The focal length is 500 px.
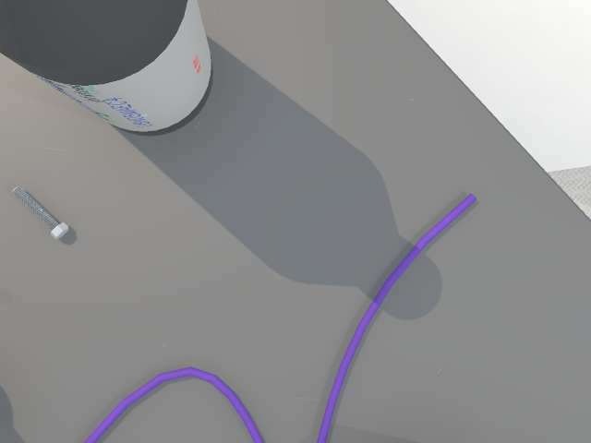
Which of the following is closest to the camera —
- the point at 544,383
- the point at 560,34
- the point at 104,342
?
the point at 104,342

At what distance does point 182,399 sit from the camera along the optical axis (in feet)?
0.873

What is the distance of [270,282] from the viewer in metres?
0.269

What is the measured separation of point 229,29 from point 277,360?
18.1 centimetres

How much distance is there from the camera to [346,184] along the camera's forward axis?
10.72 inches

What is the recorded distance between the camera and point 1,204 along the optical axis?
0.256 meters

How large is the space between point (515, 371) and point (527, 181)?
0.109m

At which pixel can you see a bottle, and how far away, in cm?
[115,56], 14.4 cm

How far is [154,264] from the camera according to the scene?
264mm

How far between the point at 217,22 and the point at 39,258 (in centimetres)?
15.6

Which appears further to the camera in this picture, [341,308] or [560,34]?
[560,34]

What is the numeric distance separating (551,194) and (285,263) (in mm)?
157

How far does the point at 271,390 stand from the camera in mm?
270

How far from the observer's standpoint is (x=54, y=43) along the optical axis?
13.5 cm

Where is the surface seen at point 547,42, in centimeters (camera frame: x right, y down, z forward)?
(35.9, -25.5, 70.6)

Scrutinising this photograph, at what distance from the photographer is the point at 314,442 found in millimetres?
273

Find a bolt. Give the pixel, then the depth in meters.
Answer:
(41, 213), 0.253 meters

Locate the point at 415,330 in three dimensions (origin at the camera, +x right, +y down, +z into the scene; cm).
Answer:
(6.7, 6.1, 27.7)
